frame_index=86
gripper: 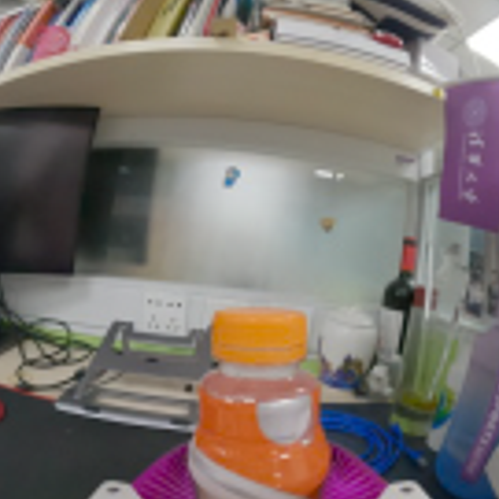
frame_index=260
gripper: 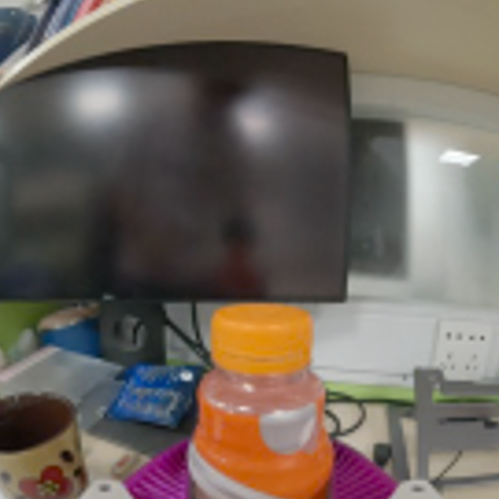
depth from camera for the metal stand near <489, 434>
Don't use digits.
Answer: Twenty-two centimetres.
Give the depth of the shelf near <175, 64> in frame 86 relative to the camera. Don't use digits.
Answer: Thirty-eight centimetres.
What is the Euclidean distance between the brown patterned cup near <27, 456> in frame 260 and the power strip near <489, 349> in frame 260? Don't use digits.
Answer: Fifty centimetres.
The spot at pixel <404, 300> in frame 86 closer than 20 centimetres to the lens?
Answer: Nope.
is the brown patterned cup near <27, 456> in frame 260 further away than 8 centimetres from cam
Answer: Yep.
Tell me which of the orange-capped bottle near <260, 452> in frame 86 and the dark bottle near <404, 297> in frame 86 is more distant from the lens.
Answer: The dark bottle.
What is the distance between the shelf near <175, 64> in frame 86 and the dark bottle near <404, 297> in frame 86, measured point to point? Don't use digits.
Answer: Fifty-two centimetres.
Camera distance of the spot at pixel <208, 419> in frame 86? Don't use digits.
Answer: Nine centimetres.
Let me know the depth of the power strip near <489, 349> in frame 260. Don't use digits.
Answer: Thirty-three centimetres.
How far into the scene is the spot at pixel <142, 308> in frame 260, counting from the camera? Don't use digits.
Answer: Forty-two centimetres.
